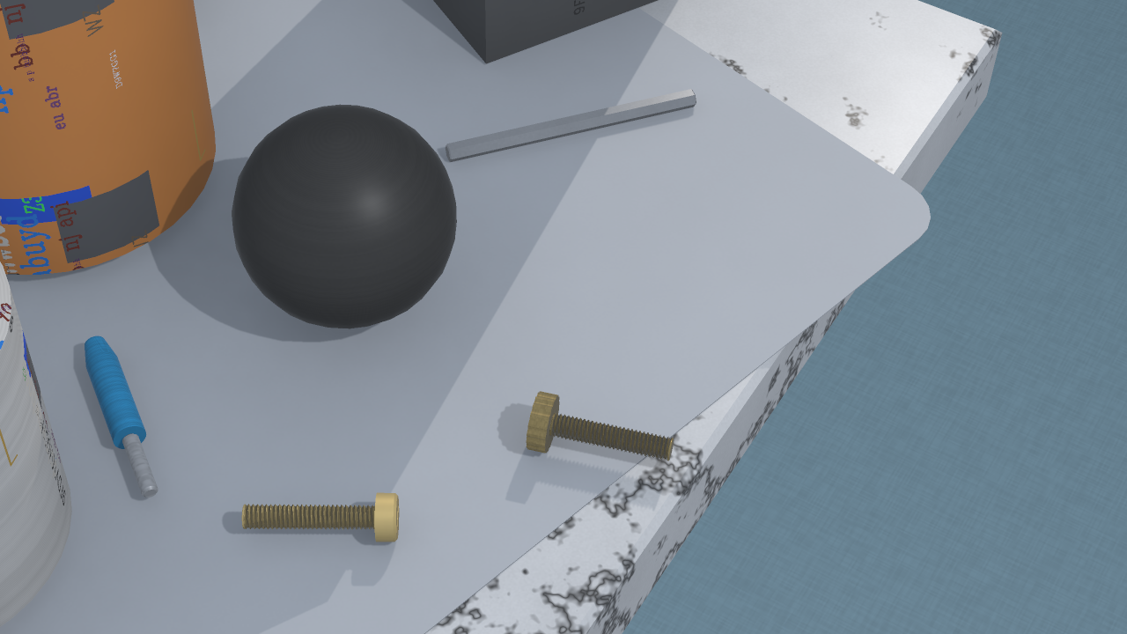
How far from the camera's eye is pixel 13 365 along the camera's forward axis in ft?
1.286

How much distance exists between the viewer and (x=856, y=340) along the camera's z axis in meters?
1.652

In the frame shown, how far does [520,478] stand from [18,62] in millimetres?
152

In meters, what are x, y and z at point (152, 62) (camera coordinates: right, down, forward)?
(-0.100, -0.062, 0.467)

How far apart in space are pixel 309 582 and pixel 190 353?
7.7 centimetres

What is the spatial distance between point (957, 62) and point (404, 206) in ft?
0.638

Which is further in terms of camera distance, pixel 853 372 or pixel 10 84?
pixel 853 372

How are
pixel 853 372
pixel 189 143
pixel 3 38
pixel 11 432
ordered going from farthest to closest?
1. pixel 853 372
2. pixel 189 143
3. pixel 3 38
4. pixel 11 432

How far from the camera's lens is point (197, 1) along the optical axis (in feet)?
1.887

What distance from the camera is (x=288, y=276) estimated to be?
0.458 metres

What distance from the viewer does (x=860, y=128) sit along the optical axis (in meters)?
0.544

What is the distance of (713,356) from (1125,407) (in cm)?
120.5

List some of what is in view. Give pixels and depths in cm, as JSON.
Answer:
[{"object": "bolt", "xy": [587, 431], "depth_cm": 45.9}, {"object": "ball", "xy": [344, 217], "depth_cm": 45.0}]

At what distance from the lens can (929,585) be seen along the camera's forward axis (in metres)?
1.488

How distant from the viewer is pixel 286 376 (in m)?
0.480

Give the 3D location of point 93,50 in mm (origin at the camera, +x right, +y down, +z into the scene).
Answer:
(-110, -63, 449)

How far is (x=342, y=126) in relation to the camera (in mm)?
459

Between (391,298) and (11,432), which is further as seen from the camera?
(391,298)
